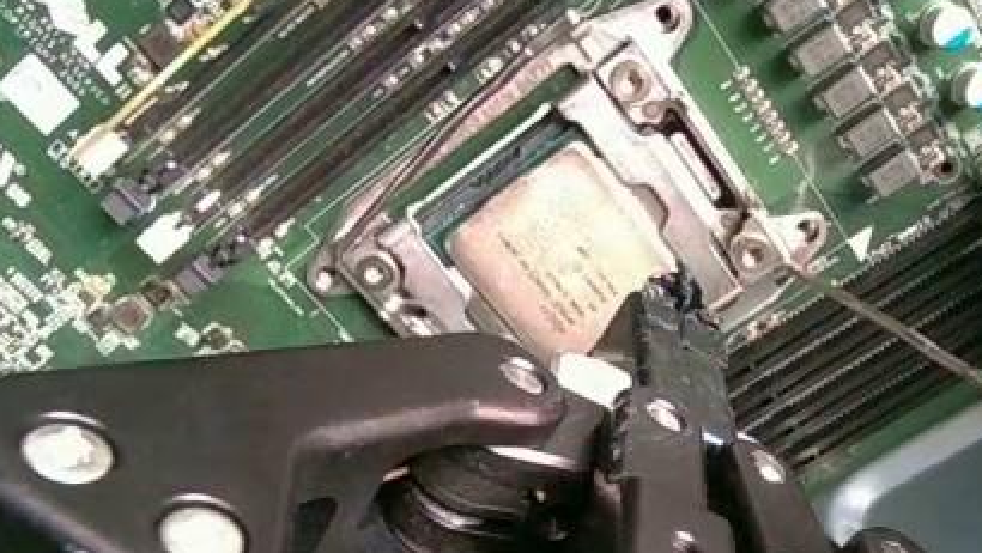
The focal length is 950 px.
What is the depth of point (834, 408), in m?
0.233
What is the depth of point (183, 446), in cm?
7.7
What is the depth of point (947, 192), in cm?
20.9
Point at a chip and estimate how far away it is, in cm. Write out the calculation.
Location: (559, 247)
Edge pixels: (499, 311), (628, 189)
Span in pixels = sqrt((628 - 499)^2 + (311 - 189)^2) = 178 px
True span: about 3.9 cm
Distance = focal length * true span / span in pixels = 950 * 3.9 / 178 = 20.8 cm
